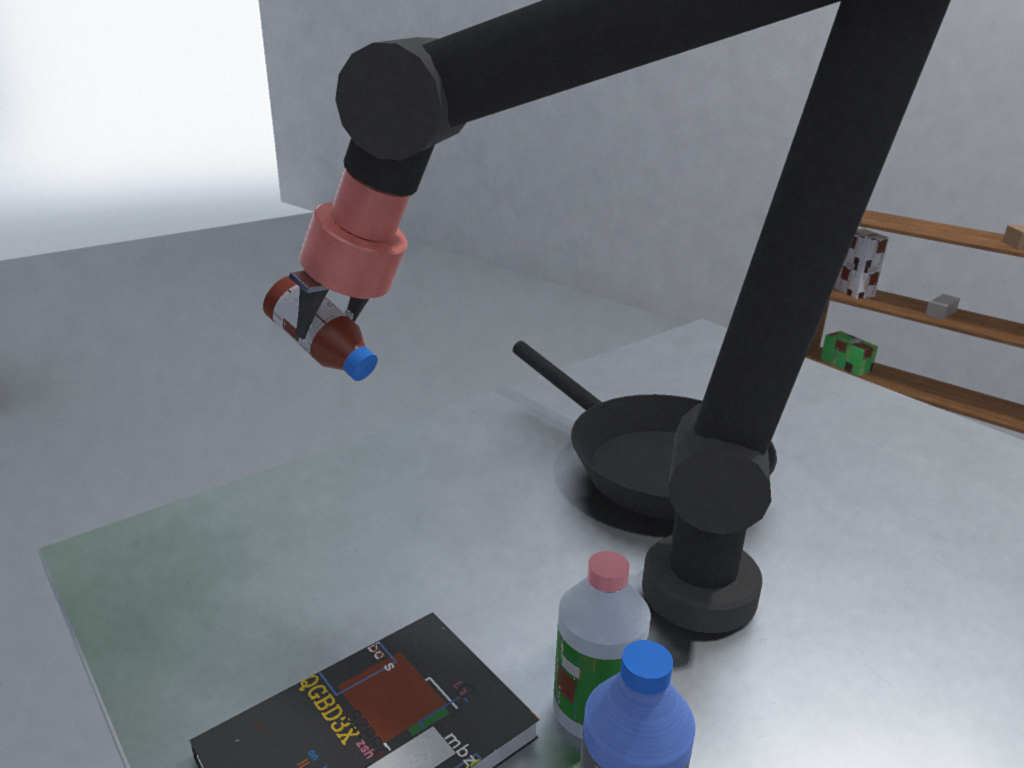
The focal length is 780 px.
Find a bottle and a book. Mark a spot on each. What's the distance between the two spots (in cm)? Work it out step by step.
Bottle: pixel (638, 715), depth ≈ 45.7 cm
Book: pixel (381, 712), depth ≈ 59.6 cm
Offset in the image plane ≈ 18.4 cm
Depth offset = 59.6 − 45.7 = 13.9 cm
Straight-line distance = √(offset in the image plane² + depth offset²) = √(18.4² + 13.9²) = 23.1 cm
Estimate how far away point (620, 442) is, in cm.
99.6
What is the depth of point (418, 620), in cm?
68.4
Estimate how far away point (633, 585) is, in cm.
76.1
